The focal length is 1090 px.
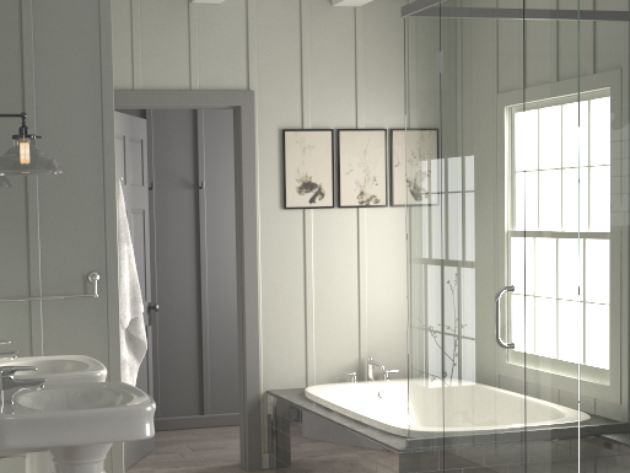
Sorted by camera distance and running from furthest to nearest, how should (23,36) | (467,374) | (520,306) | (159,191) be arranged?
(159,191), (23,36), (467,374), (520,306)

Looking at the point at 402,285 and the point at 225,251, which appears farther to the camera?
the point at 225,251

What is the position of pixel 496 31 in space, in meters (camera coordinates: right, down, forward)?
(0.64, -0.74, 4.10)

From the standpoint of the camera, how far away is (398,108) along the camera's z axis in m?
6.62

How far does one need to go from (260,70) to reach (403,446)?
2471mm

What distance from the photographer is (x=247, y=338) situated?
20.5 feet

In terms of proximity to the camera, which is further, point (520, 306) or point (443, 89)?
point (443, 89)

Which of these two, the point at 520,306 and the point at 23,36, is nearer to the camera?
the point at 520,306

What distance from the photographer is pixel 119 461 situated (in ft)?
16.3

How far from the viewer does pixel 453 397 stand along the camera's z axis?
14.5ft

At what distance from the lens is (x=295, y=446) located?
593 cm

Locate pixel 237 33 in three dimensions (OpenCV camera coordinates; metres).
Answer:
(-0.44, -1.15, 6.24)

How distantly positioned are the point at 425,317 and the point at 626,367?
106 centimetres

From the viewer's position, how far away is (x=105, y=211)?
194 inches

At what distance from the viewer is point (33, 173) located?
3300 mm

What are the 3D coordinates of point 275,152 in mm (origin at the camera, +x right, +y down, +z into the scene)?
(-230, -482, 6337)

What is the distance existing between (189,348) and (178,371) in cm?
18

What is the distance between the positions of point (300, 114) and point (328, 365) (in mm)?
1479

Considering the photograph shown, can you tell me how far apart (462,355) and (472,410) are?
218mm

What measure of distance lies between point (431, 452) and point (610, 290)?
1.24 meters

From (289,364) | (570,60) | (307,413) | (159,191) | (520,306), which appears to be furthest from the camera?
(159,191)

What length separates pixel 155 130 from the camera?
7393 millimetres

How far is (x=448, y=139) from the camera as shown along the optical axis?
4.43 meters
